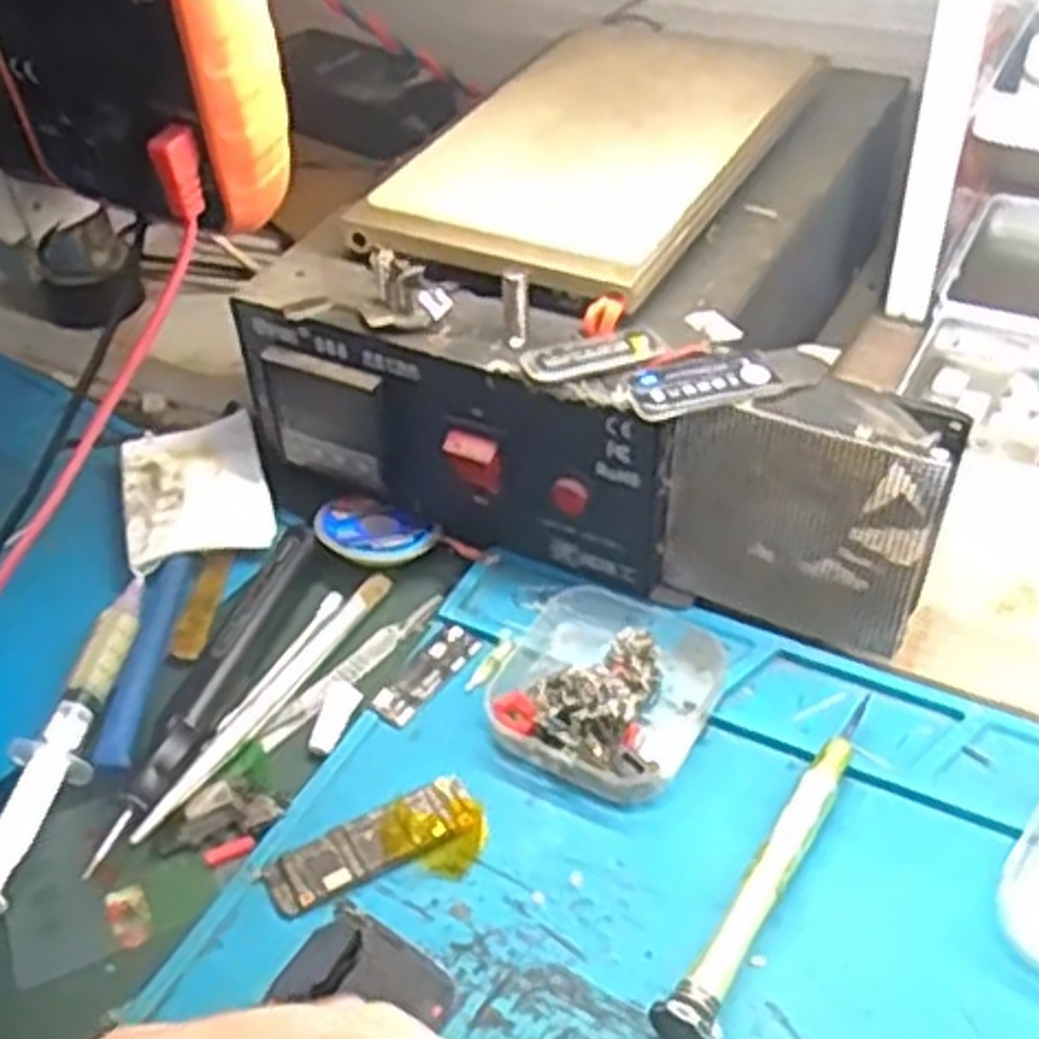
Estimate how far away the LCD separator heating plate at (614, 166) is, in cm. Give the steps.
Edge pixels: (349, 245), (824, 64)
Actual size ≈ 19.1 cm
Apparent size = sqrt((824 - 349)^2 + (245 - 64)^2) = 508 px
Focal length ≈ 1230 px
Depth = focal length * actual size / apparent size = 1230 * 19.1 / 508 = 46.2 cm
